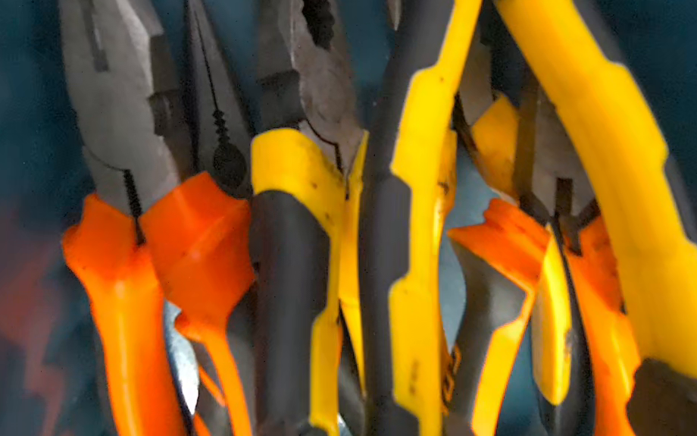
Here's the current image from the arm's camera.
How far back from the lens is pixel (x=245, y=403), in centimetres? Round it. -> Roughly 10 centimetres from the viewpoint.
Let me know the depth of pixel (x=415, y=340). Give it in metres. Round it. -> Somewhere near 0.08 metres.
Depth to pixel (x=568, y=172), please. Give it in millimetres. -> Maybe 113 millimetres.
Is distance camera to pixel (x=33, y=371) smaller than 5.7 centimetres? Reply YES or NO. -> NO
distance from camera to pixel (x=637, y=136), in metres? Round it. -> Estimated at 0.09 metres.
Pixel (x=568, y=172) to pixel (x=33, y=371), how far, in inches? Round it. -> approx 5 inches
